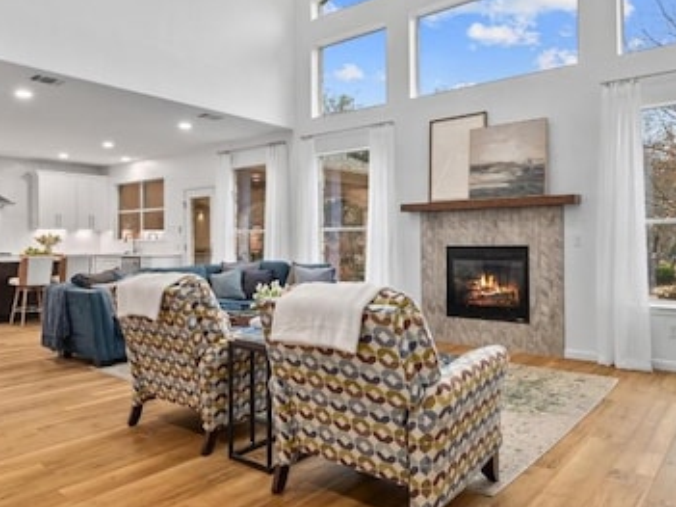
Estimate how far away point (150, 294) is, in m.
3.057
